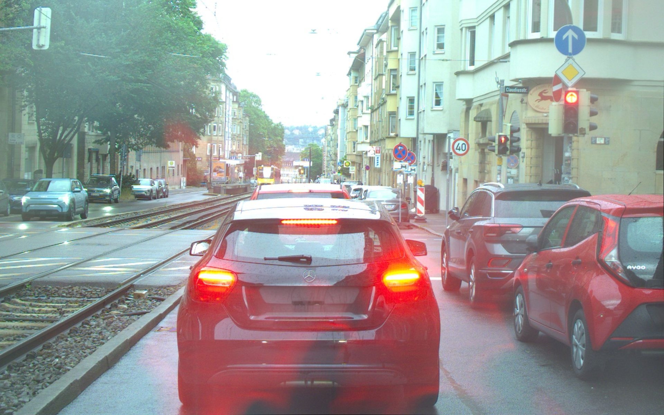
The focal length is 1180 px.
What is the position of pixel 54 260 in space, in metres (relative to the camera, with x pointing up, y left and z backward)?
(-1.02, 4.92, -21.16)

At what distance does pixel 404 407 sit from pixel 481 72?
41.4 m

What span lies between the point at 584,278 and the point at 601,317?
64 centimetres

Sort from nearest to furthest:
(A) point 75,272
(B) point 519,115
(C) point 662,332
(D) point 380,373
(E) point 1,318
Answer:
(D) point 380,373, (C) point 662,332, (E) point 1,318, (A) point 75,272, (B) point 519,115

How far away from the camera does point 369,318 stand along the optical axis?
7.43 meters

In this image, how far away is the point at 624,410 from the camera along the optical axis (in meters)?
8.56

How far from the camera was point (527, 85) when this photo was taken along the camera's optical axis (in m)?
37.8

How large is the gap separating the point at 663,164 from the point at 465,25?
2364cm

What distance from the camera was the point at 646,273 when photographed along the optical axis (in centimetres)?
908

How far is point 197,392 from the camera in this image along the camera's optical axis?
760cm

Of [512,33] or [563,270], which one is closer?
[563,270]

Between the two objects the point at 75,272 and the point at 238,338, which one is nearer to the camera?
the point at 238,338

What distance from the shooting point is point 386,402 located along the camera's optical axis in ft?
24.6

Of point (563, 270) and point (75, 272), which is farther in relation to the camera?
point (75, 272)

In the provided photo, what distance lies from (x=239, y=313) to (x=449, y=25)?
50.8 metres

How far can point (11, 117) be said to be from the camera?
206 feet

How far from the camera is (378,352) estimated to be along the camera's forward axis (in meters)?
7.49

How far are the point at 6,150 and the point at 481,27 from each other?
2803cm

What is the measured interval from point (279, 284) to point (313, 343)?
43 centimetres

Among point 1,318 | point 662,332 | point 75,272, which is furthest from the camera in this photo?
point 75,272

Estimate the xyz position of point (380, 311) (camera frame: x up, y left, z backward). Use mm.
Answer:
(-666, -317, -7370)

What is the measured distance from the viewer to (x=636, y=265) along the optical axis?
9.02 metres

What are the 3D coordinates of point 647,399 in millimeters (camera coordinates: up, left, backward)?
(-1428, -2332, -8697)
